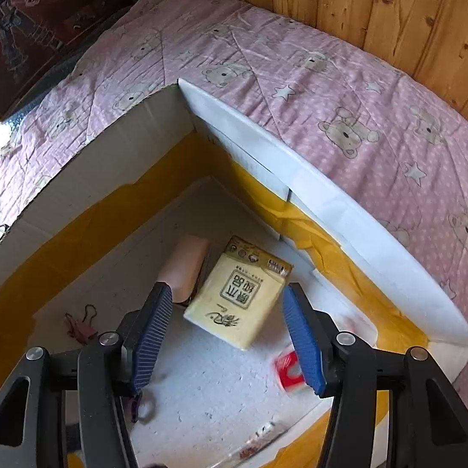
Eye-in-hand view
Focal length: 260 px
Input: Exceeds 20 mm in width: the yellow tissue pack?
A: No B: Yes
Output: B: Yes
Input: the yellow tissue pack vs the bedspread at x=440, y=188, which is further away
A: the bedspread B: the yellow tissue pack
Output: A: the bedspread
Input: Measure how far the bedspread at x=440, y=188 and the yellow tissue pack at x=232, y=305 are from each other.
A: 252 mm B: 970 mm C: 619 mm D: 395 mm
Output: A: 252 mm
